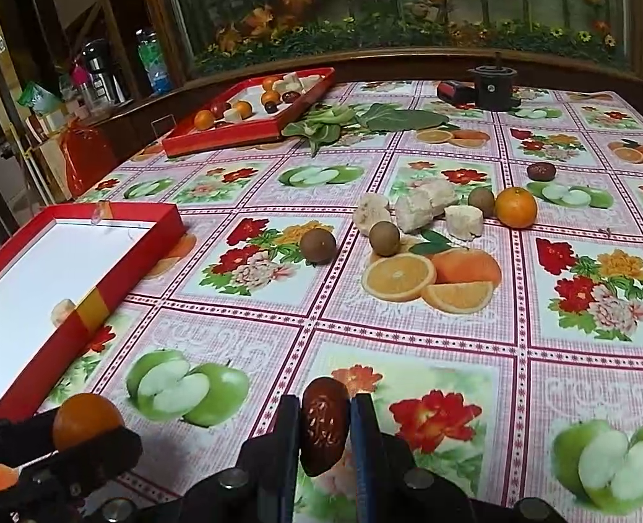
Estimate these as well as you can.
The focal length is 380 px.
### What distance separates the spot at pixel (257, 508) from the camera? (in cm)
6.7

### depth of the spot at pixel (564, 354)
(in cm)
17.1

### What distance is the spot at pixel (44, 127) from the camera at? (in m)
1.564

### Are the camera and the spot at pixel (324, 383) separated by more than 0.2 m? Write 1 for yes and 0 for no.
0

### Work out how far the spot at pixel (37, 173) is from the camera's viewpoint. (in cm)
169.7

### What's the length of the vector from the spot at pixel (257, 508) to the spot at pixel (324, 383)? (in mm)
55

